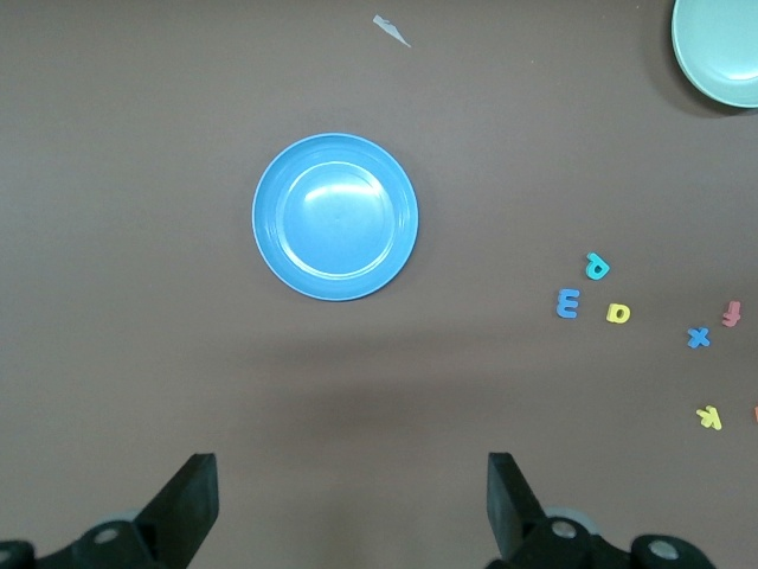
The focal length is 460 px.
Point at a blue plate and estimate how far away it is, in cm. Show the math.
Pixel: (335, 210)
Edge pixels: (276, 158), (393, 275)
Size in the image = √((393 − 276)² + (275 − 158)²) = 165 px
Real size ≈ 19.6 cm
Distance = focal length × real size / size in the image = 460 × 19.6 / 165 = 54.6 cm
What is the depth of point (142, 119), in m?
0.553
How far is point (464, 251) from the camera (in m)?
0.575
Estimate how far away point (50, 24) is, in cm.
54.0
